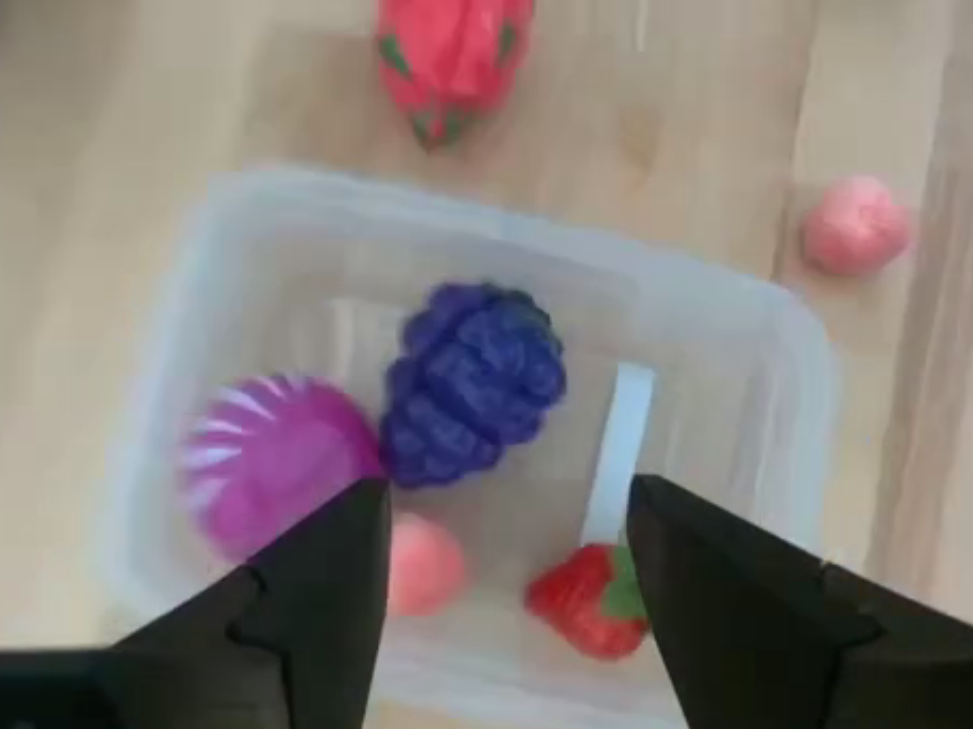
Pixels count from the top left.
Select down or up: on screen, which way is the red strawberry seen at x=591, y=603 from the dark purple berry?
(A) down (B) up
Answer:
A
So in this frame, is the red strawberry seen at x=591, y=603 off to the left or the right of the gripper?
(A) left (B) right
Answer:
B
